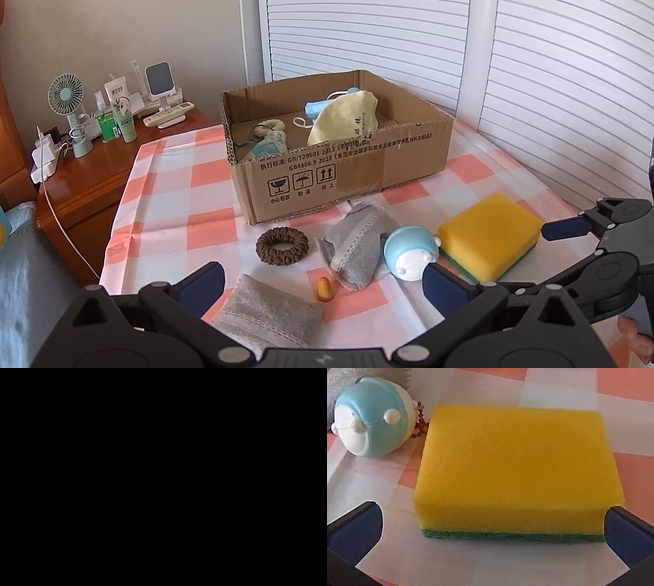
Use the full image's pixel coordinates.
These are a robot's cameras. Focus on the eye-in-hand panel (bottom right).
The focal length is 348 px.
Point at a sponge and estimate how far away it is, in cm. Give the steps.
Position in the image: (517, 461)
Edge pixels: (418, 469), (618, 475)
Span in the image = √((618 − 418)² + (475 − 469)²) = 200 px
True span ≈ 9.8 cm
Distance from the camera = focal length × true span ÷ span in the image = 348 × 9.8 ÷ 200 = 17.1 cm
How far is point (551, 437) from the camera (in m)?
0.177
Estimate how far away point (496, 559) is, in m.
0.165
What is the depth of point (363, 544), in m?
0.111
